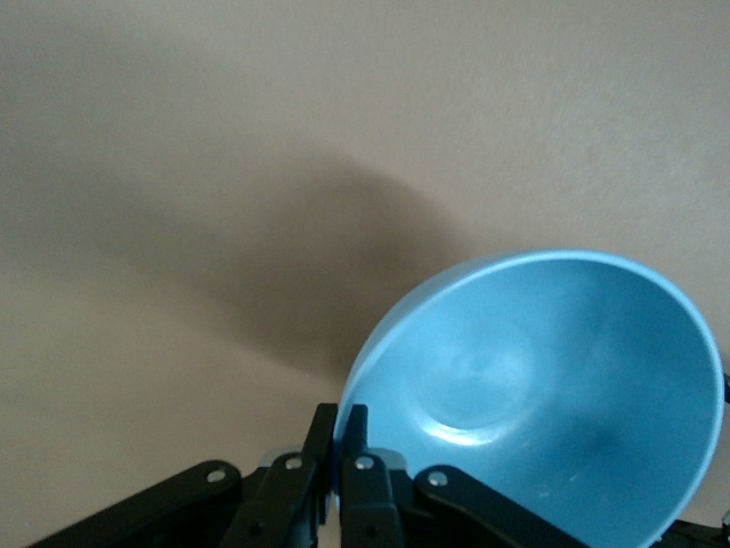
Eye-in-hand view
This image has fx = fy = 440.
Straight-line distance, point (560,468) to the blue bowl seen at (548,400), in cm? 2.8 centimetres.
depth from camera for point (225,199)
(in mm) 256 millimetres.
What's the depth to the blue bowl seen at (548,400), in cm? 18.9 centimetres.
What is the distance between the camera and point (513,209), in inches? 10.2 inches.
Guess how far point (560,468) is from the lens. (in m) 0.183 metres.
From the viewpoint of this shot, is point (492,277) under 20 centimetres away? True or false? True.
